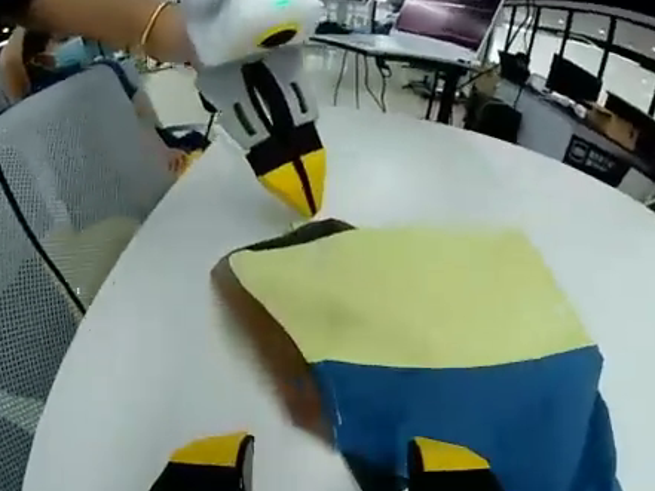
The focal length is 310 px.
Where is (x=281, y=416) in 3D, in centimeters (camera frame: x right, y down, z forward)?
(-2.3, 8.4, 13.7)

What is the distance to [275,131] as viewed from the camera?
225 mm

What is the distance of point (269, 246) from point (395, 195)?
14.4 centimetres

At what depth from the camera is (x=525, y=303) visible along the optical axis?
0.195m

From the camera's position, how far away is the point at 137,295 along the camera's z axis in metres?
0.188

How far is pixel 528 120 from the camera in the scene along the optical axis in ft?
6.243

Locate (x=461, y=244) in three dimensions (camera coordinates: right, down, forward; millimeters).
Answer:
(106, -4, 236)

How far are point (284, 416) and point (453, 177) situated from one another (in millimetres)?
323

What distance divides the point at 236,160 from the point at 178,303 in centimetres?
20.5

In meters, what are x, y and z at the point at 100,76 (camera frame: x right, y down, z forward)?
(-0.220, -0.182, 0.218)

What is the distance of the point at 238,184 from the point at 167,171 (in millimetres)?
91

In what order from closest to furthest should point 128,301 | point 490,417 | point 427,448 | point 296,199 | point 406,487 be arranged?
1. point 427,448
2. point 406,487
3. point 490,417
4. point 128,301
5. point 296,199

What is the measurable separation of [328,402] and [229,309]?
86 millimetres

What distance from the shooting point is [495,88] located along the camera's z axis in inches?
94.45

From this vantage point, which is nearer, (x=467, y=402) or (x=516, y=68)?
(x=467, y=402)

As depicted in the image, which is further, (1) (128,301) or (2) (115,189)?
(2) (115,189)

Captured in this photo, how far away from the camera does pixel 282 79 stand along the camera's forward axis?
206mm

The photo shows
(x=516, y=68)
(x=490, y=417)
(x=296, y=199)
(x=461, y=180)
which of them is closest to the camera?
(x=490, y=417)

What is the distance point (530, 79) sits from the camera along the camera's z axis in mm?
2238

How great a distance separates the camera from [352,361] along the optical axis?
0.158 m

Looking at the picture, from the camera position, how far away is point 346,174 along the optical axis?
1.071 ft

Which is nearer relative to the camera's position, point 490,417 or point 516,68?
point 490,417

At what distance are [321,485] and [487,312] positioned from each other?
149mm
